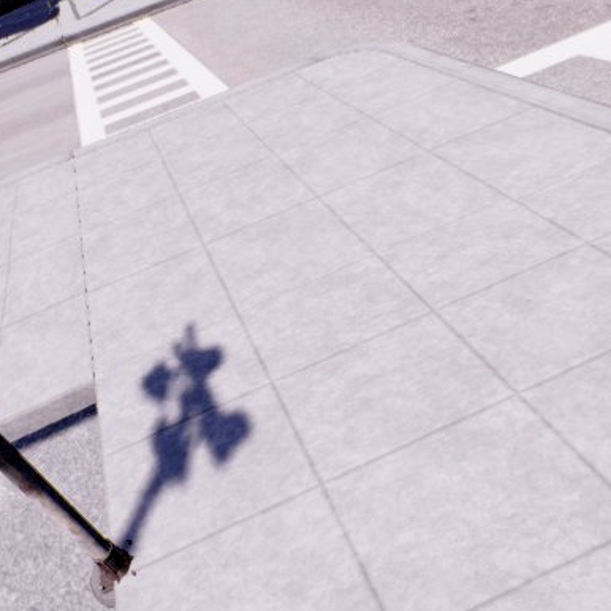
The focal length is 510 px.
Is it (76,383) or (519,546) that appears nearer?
(519,546)

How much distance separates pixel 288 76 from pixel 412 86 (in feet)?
7.39

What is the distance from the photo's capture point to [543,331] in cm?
343

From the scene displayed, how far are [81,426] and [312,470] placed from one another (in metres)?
2.24

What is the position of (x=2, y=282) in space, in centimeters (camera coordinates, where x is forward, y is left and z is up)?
(517, 333, 25)

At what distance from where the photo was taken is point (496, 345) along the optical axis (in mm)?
3415

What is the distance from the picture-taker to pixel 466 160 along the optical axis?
509 centimetres

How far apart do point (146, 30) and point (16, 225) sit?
1130 cm

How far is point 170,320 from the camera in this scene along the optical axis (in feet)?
13.7

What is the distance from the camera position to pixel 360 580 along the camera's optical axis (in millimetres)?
2539

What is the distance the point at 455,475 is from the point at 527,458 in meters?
0.38

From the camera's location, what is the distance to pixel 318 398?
335 centimetres

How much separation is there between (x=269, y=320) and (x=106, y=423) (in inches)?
56.1

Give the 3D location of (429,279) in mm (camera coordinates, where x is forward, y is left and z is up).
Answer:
(3972, -910, 206)

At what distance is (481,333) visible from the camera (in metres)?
3.51

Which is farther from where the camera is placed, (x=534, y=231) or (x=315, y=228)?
(x=315, y=228)

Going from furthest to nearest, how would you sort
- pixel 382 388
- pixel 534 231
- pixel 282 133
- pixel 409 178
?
1. pixel 282 133
2. pixel 409 178
3. pixel 534 231
4. pixel 382 388

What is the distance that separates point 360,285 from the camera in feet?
13.3

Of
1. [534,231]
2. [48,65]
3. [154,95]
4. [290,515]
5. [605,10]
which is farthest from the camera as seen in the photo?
[48,65]

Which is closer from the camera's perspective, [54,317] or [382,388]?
[382,388]

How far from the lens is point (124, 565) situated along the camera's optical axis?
2.72 metres

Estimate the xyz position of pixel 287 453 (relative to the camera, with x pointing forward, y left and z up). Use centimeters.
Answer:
(310, 13, -89)

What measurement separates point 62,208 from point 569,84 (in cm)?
639
